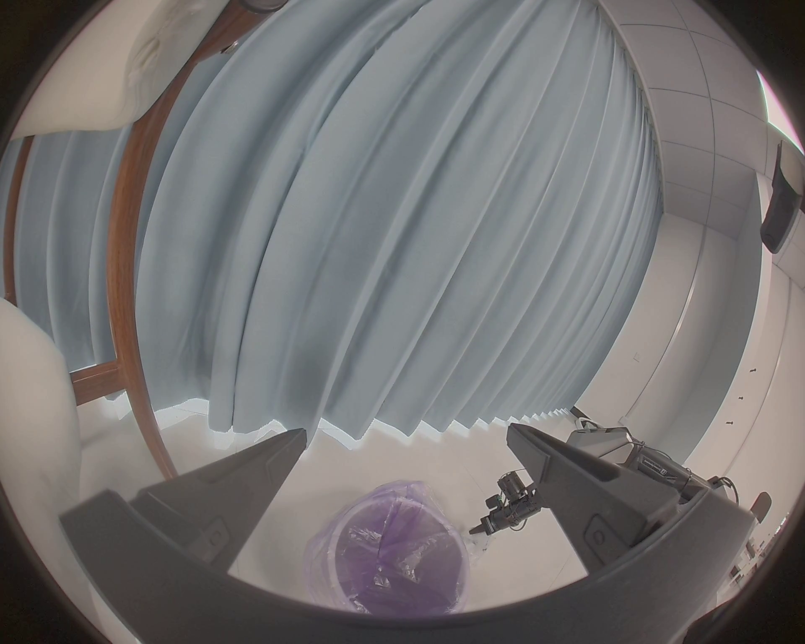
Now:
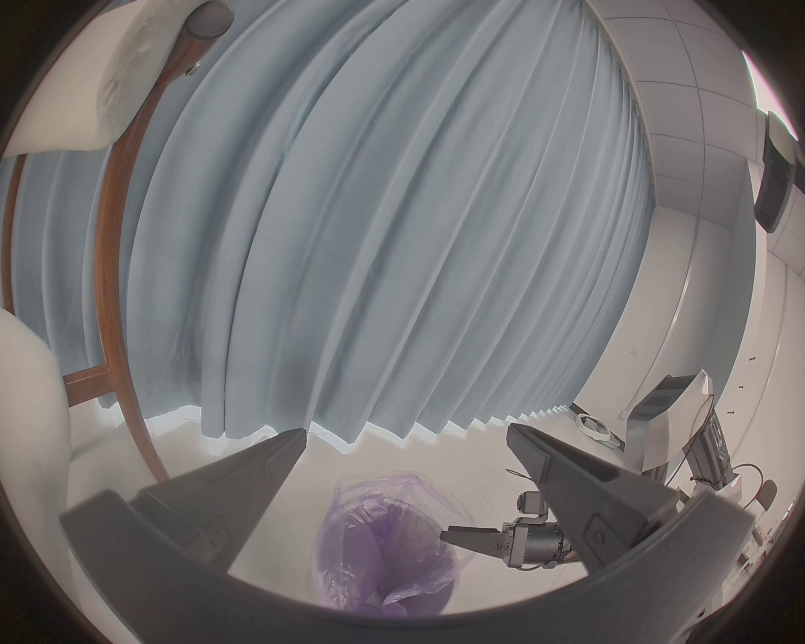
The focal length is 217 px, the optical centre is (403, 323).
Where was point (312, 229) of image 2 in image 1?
[330, 225]
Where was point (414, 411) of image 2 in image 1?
[421, 409]
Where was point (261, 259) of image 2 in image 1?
[279, 253]
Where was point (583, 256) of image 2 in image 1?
[592, 261]
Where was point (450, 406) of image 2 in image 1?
[456, 406]
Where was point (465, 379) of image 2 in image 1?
[472, 379]
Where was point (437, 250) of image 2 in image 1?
[453, 251]
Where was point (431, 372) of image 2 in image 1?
[440, 371]
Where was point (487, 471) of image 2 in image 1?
[489, 471]
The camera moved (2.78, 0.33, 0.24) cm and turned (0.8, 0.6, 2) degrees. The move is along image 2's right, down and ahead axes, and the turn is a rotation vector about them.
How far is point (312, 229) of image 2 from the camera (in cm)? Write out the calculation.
Match in image 1: (330, 225)
Lens distortion: too large to triangulate
Depth ≈ 42.1 cm
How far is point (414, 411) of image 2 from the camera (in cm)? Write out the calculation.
Match in image 1: (421, 409)
Lens distortion: small
Without the rotation = (421, 409) rotated by (-0.8, -0.6, -2) degrees = (422, 412)
Shift in x = 422 - 414 = 8 px, too small to triangulate
Depth ≈ 73.3 cm
